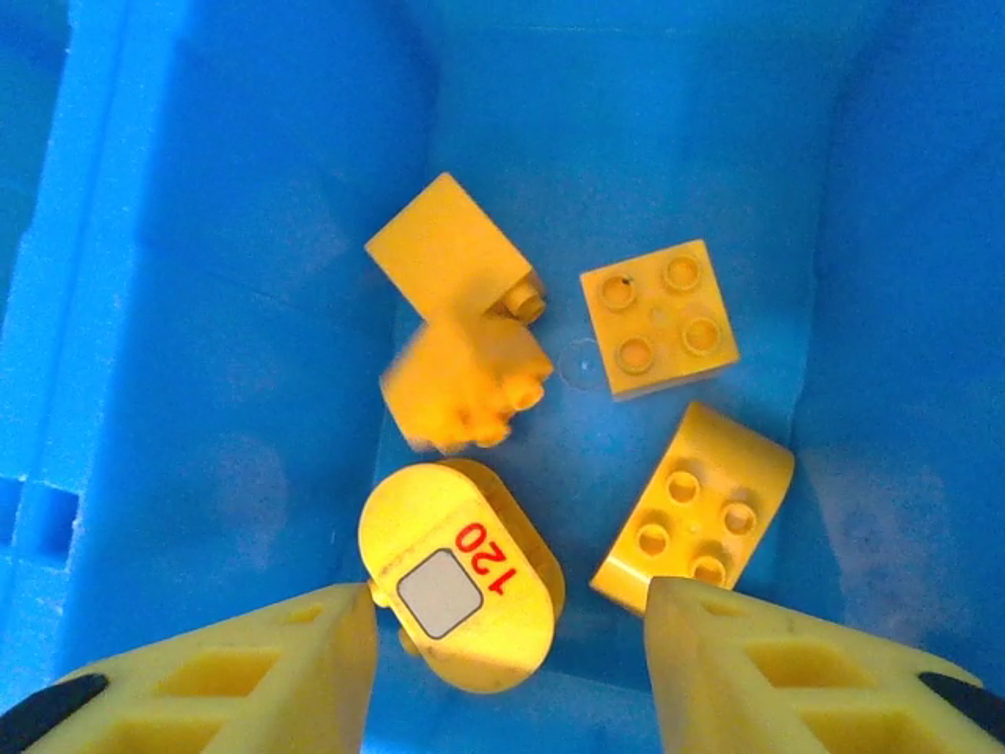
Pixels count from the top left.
In a horizontally flipped copy of this image, which side of the square four-stud brick near x=658, y=318 would the smeared brick near x=465, y=377 be on, right or left? Right.
In the picture, is moving to the square four-stud brick near x=658, y=318 from the centre a move towards or away from the right edge? Towards.
